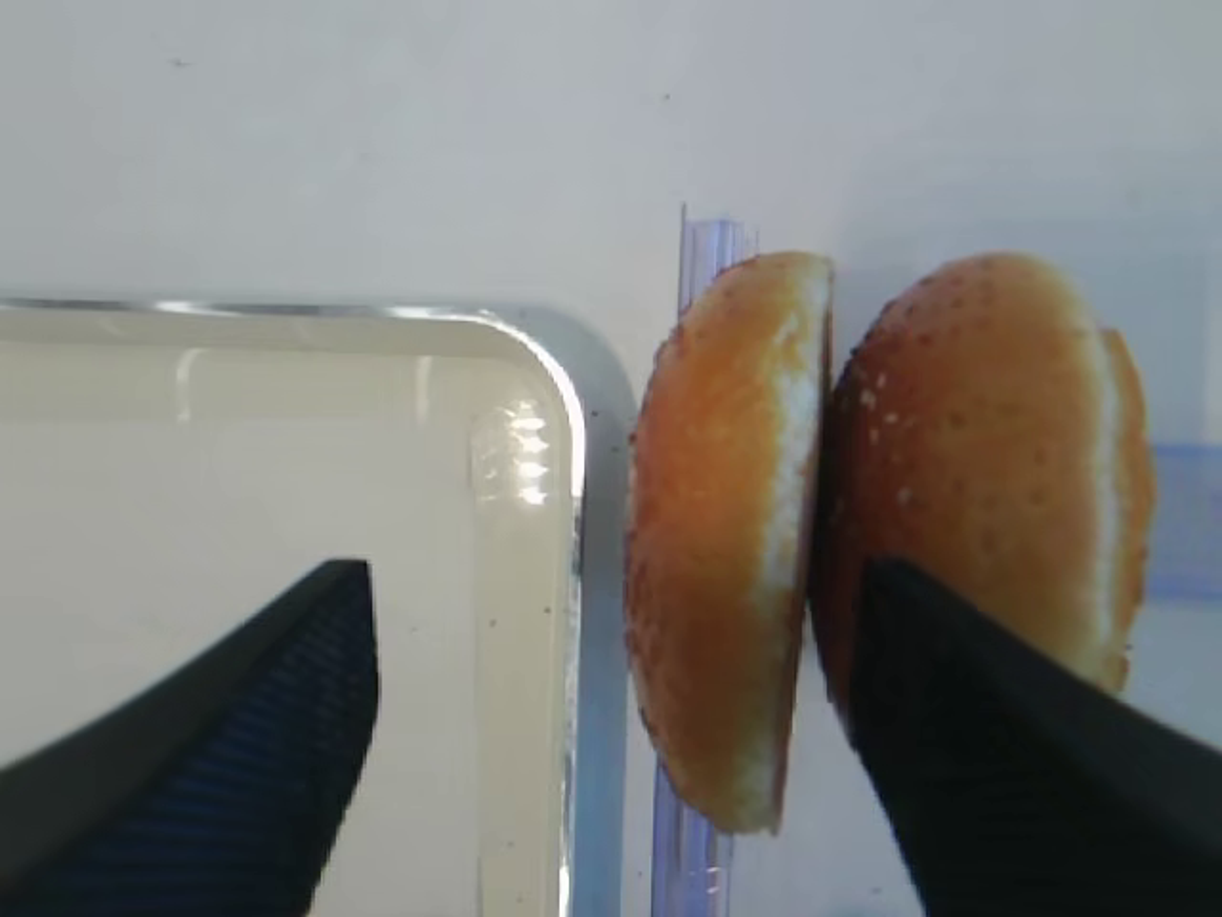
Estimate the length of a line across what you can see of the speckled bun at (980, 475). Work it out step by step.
Real size ≈ 4.3 cm
Opposite edges: (839, 463), (1153, 490)
Size in the image = sqrt((1153 - 839)^2 + (490 - 463)^2) = 315 px
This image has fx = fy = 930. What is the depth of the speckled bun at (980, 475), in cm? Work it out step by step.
Depth = focal length * real size / size in the image = 930 * 4.3 / 315 = 12.7 cm
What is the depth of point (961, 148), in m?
0.21
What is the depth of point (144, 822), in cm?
6.6
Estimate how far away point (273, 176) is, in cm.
24.0
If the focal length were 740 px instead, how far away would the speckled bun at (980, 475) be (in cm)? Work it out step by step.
Depth = focal length * real size / size in the image = 740 * 4.3 / 315 = 10.1 cm
